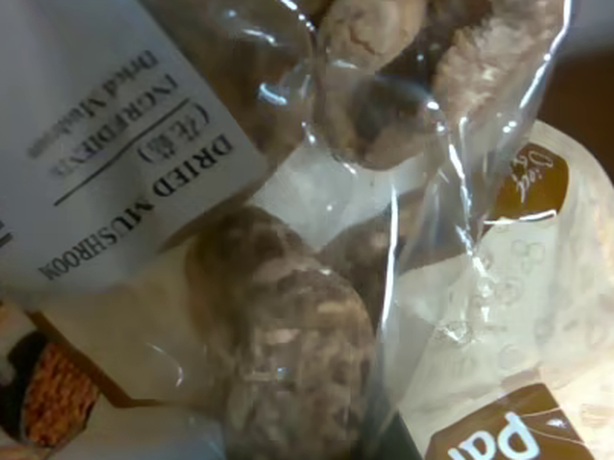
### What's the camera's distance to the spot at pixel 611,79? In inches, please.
Approximately 23.0 in.

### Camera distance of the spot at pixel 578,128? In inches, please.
Approximately 22.4 in.

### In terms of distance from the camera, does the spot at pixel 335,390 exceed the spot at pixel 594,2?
Nope.

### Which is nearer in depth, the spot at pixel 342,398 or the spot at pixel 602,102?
The spot at pixel 342,398.

